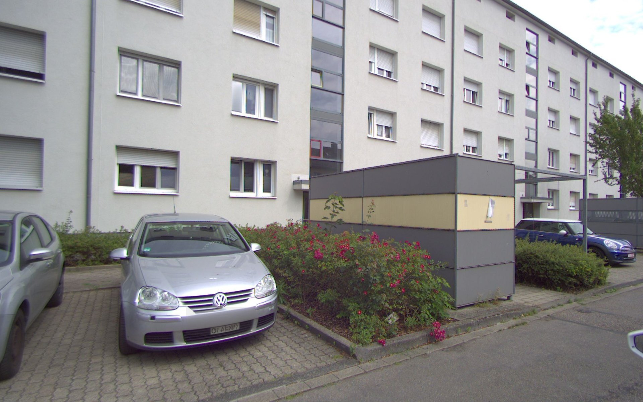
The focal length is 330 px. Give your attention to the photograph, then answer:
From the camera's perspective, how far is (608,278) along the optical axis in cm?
719

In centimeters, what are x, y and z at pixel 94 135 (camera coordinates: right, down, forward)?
(-657, -186, 943)

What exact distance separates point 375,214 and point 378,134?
9.79 meters

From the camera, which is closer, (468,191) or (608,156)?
(468,191)

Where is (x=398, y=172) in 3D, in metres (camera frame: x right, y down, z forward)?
(1.34, -0.53, 5.90)

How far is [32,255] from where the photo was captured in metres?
3.65

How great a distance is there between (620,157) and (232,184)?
22170 mm

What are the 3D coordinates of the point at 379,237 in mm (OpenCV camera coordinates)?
(937, 546, 5593)

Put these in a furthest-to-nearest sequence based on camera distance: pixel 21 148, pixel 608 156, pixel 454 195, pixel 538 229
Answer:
pixel 608 156
pixel 538 229
pixel 21 148
pixel 454 195

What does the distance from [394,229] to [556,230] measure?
8.62 meters

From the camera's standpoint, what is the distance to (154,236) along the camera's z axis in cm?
528

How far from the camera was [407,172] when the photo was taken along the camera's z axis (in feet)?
18.8

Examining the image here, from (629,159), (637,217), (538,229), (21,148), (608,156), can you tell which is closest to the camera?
(21,148)

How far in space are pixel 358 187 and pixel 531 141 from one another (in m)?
21.3

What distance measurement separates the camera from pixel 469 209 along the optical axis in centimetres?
517

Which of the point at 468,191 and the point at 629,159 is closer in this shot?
the point at 468,191

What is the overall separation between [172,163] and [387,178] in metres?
7.71

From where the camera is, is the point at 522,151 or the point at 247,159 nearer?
the point at 247,159

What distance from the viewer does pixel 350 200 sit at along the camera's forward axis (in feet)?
23.4

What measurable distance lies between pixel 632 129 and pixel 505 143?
20.7ft

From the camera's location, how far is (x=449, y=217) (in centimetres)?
499

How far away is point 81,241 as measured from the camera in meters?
7.86

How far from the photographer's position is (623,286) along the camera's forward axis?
683cm
